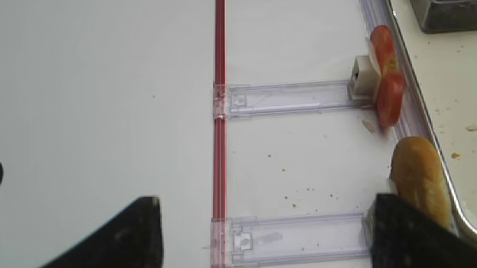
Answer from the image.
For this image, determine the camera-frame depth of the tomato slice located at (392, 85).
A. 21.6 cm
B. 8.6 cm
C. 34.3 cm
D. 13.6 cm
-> C. 34.3 cm
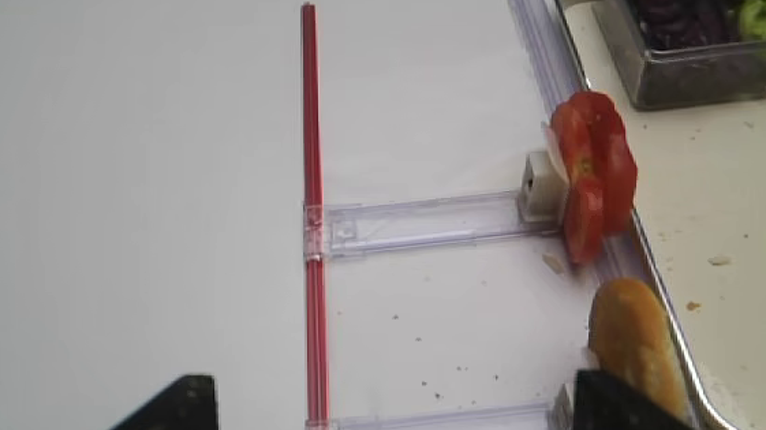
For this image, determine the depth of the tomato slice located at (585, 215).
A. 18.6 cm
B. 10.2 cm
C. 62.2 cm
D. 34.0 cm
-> D. 34.0 cm
